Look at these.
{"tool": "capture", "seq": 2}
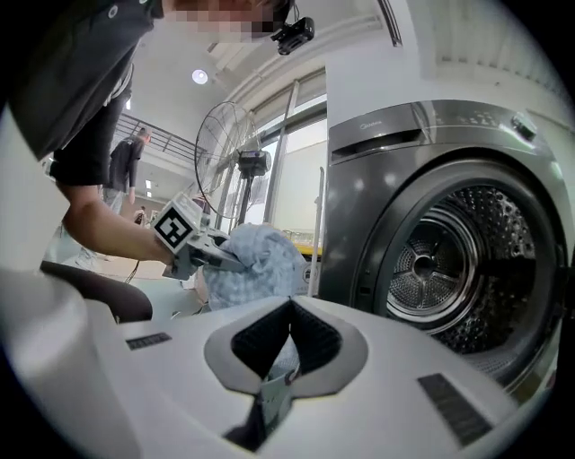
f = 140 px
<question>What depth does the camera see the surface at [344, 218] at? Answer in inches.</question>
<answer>9.4 inches</answer>
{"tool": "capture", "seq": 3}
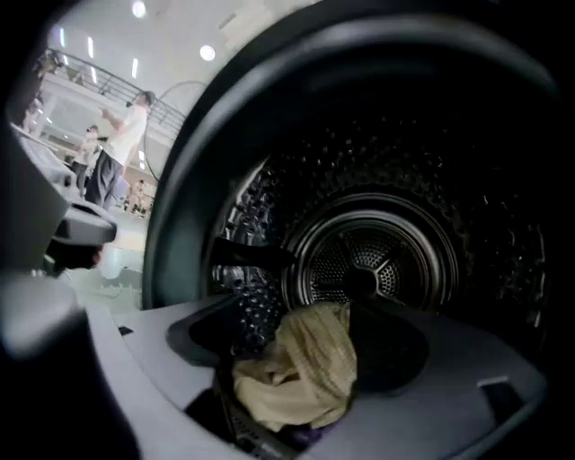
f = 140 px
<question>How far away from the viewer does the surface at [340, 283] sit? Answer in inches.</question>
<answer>16.7 inches</answer>
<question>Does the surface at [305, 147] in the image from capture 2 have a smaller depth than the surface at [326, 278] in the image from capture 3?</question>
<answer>no</answer>
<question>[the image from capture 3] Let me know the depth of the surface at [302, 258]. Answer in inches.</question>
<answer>19.3 inches</answer>
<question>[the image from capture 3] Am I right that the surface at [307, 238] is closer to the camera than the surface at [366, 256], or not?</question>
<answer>no</answer>
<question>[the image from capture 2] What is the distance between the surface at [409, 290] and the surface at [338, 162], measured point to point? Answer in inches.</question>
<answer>24.4 inches</answer>
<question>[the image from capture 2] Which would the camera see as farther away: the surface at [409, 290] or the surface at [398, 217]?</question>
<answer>the surface at [409, 290]</answer>
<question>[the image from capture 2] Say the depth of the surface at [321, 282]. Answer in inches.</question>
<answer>9.8 inches</answer>
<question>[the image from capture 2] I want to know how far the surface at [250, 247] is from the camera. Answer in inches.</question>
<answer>9.8 inches</answer>
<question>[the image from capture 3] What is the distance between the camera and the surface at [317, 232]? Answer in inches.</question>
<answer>18.8 inches</answer>
